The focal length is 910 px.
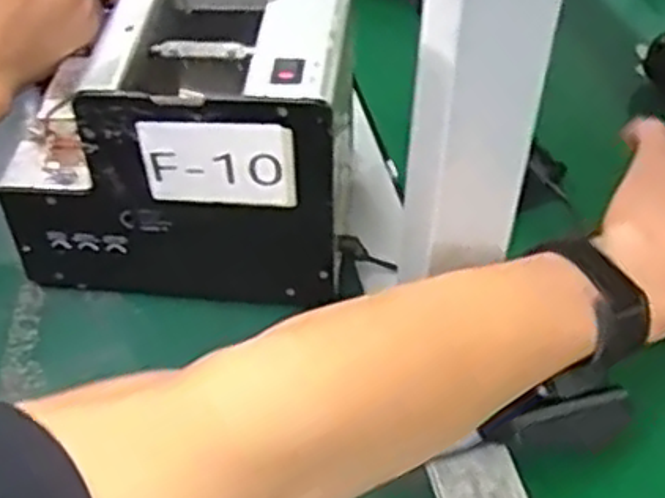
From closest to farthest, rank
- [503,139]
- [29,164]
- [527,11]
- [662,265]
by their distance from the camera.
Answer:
[527,11]
[503,139]
[662,265]
[29,164]

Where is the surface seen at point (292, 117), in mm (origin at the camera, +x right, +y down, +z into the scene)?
(-19, -61, 419)

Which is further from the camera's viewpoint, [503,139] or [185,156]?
[185,156]

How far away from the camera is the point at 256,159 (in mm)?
437

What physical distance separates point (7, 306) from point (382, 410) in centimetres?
29.7

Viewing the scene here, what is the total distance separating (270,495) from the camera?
0.284m

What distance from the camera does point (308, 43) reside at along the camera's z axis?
44.3 centimetres

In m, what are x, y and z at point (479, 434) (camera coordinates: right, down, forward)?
(0.064, 0.082, 0.414)

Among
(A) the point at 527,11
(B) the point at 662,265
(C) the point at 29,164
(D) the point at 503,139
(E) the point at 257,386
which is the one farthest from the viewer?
(C) the point at 29,164

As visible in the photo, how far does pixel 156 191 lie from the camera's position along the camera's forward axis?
456 millimetres

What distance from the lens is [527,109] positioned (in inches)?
14.30

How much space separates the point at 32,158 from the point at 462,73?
0.858 feet

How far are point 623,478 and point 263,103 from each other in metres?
0.258

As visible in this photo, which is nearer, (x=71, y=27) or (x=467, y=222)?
(x=467, y=222)

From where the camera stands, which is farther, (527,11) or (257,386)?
(527,11)

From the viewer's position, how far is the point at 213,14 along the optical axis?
19.97 inches

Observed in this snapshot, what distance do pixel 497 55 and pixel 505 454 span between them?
20.6 centimetres

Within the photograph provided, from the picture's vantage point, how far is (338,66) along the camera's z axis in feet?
1.462

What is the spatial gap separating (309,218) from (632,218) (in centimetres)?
15.6

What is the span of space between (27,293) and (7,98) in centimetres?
12.0

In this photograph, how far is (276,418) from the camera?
0.926ft

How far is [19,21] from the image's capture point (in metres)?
0.511

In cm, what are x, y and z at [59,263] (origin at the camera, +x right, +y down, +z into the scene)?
(-15.5, 0.9, 50.5)
